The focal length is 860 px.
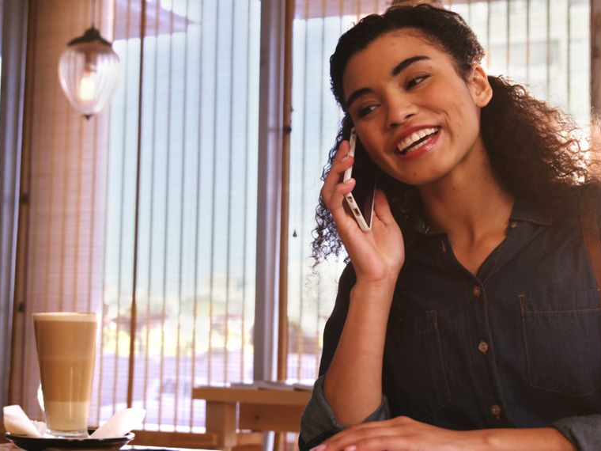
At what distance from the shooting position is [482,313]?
55.8 inches

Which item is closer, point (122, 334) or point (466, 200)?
point (466, 200)

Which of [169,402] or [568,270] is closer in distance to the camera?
[568,270]

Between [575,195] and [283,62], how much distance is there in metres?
3.60

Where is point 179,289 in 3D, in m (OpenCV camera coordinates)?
(-0.71, 0.38, 5.07)

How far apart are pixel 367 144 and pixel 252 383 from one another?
266 centimetres

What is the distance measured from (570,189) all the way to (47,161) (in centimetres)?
463

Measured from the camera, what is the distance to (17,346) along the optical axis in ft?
18.4

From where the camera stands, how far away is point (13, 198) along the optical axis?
18.6ft

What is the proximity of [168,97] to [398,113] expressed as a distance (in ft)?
12.8

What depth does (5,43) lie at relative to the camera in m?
5.68

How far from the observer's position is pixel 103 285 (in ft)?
17.5

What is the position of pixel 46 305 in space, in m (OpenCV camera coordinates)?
(-1.62, 0.51, 5.51)

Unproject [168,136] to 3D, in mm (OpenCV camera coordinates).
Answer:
(-792, -532, 5162)

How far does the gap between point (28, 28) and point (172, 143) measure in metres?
1.45

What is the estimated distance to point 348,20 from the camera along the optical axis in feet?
15.5

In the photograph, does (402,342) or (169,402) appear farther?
(169,402)

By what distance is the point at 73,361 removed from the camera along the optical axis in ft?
4.07

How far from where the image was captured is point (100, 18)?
548 centimetres

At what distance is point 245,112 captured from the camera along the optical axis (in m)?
4.94

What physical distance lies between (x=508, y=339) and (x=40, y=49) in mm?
4962
